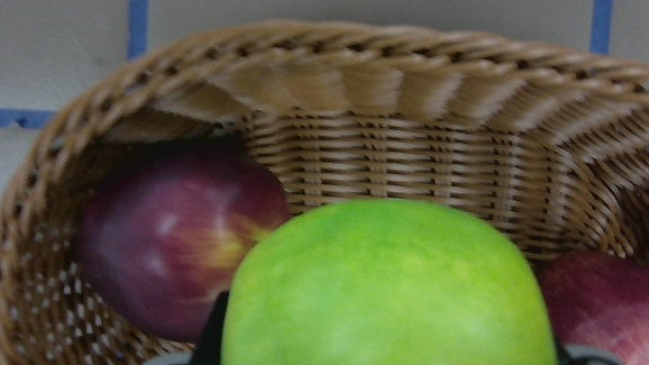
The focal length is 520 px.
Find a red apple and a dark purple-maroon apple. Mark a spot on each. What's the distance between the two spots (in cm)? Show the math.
Red apple: pixel (610, 303), depth ≈ 21.7 cm
Dark purple-maroon apple: pixel (165, 233), depth ≈ 20.0 cm
Offset in the image plane ≈ 18.3 cm
Depth offset = 21.7 - 20.0 = 1.7 cm
Straight-line distance = √(offset in the image plane² + depth offset²) = √(18.3² + 1.7²) = 18.4 cm
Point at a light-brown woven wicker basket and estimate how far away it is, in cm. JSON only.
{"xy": [550, 140], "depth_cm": 25.6}
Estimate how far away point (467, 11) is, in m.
0.267
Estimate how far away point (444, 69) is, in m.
0.196
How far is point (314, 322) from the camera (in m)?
0.131
